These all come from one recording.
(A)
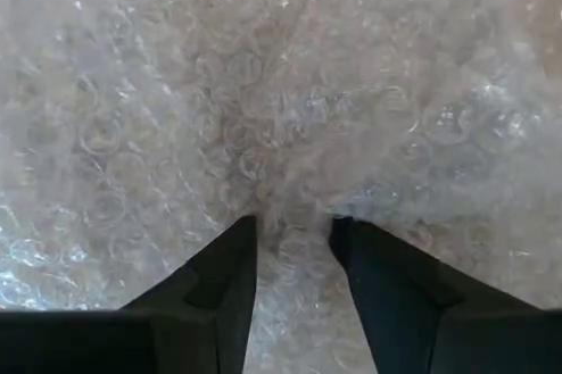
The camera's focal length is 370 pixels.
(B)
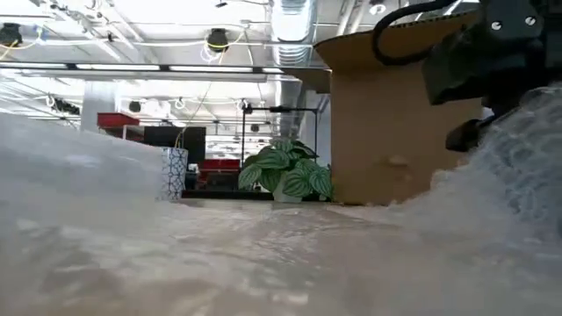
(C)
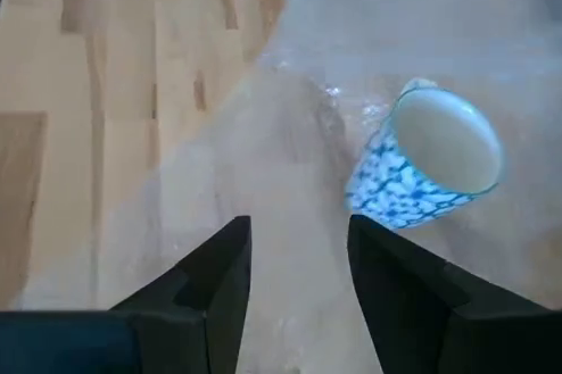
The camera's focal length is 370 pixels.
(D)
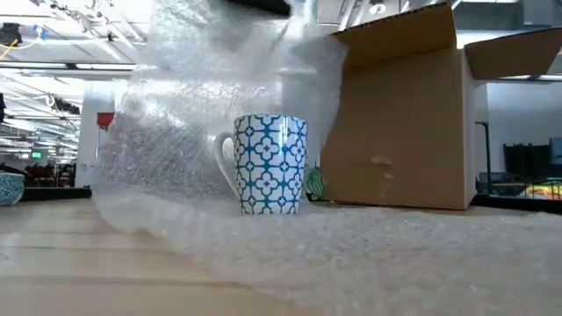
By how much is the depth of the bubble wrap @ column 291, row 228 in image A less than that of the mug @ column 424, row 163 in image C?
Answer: 14.4 cm.
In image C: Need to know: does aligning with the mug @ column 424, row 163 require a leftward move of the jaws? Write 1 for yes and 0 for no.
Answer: 0
